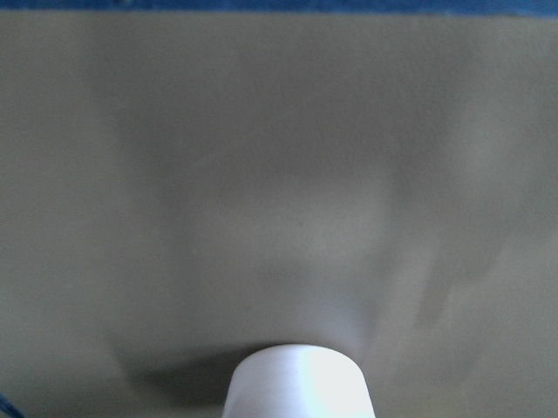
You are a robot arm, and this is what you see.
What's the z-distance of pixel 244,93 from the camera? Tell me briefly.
I'd estimate 9.3 centimeters.
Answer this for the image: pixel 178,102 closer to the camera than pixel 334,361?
yes
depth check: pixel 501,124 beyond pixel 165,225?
no
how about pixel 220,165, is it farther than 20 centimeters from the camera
no
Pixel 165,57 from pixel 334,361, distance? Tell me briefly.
~12.8 centimeters
